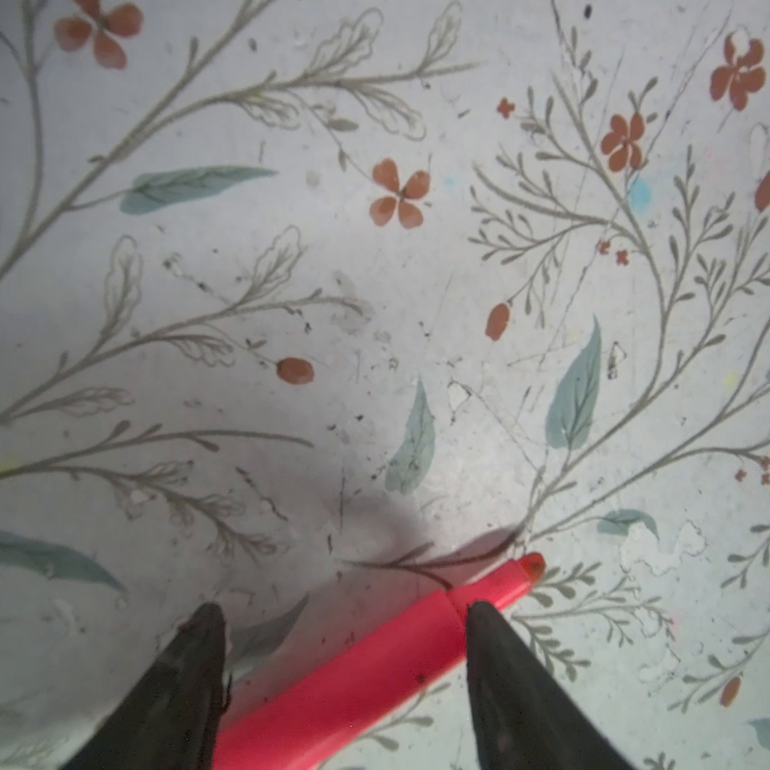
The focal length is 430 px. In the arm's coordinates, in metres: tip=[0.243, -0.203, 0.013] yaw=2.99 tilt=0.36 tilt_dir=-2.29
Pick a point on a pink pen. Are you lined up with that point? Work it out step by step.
Pink pen: pixel (294, 733)
Where the gripper would land: (336, 593)
Offset right in the picture ≈ -0.011 m
Offset up in the picture ≈ -0.023 m
Picture right, in the arm's axes = (cos(yaw), sin(yaw)) = (cos(2.99), sin(2.99)) = (-0.989, 0.151)
Picture up, in the arm's axes = (-sin(yaw), cos(yaw)) = (-0.151, -0.989)
Move = offset right · picture right + offset up · picture up = -0.011 · (-0.989, 0.151) + (-0.023) · (-0.151, -0.989) = (0.014, 0.021) m
Target = tip + move = (0.243, -0.203) + (0.014, 0.021) = (0.257, -0.182) m
Length of the move = √(0.014² + 0.021²) = 0.025 m
Lined up (within 0.02 m)? 0.025 ≥ 0.02, so no
